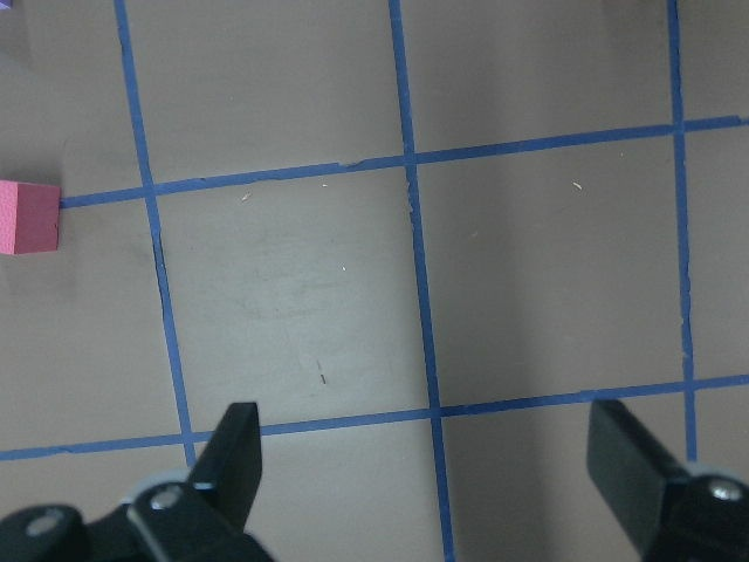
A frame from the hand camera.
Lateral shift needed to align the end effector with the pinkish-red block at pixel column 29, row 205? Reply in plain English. The left/right displacement of the pinkish-red block at pixel column 29, row 205 relative to the tool tip is 0.319 meters left.
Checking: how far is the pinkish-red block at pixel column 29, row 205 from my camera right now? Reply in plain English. Looking through the camera, the pinkish-red block at pixel column 29, row 205 is about 0.463 meters away.
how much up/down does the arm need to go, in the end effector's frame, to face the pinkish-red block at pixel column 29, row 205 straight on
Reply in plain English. Viewed through the wrist-mounted camera, the pinkish-red block at pixel column 29, row 205 is displaced vertically from the gripper's boresight by 0.037 meters up.
